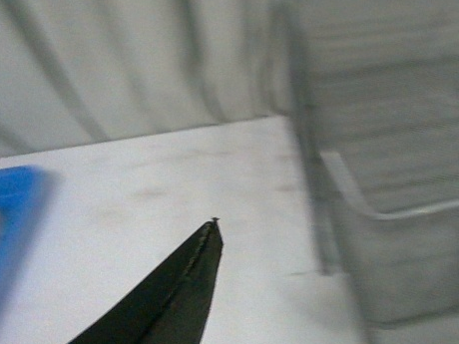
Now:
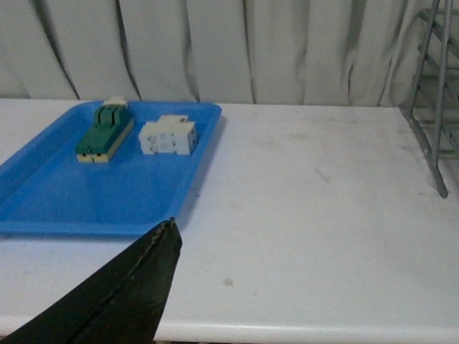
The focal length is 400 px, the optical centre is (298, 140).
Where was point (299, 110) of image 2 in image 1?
[157, 143]
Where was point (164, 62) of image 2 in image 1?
out of view
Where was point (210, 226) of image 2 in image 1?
out of view
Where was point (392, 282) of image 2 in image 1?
out of view
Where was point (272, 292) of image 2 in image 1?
out of view
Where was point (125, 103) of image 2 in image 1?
out of view
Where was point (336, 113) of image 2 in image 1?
[204, 140]
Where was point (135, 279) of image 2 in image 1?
on the gripper
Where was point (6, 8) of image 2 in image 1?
out of view
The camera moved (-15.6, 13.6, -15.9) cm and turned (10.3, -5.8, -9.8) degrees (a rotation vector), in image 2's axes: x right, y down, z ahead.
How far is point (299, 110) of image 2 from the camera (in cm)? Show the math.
Same point in image 1: (157, 143)
Lens distortion: small
Without the rotation = (157, 143) rotated by (-10.3, 5.8, 9.8) degrees = (195, 194)
Parallax in x = 195 - 299 = -104 px
Pixels from centre = 195 - 298 = -103 px
Depth = (focal length * move right - pixels from centre * move ahead) / parallax = (400 * (-15.6) - (-103) * (-15.9)) / (-104) = (-6240 - 1637.7) / (-104) = -7877.7 / (-104) = 75.7 cm
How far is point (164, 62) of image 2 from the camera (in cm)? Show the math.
Same point in image 1: out of view, so can't triangulate
Depth by eye ≈ 70.1 cm
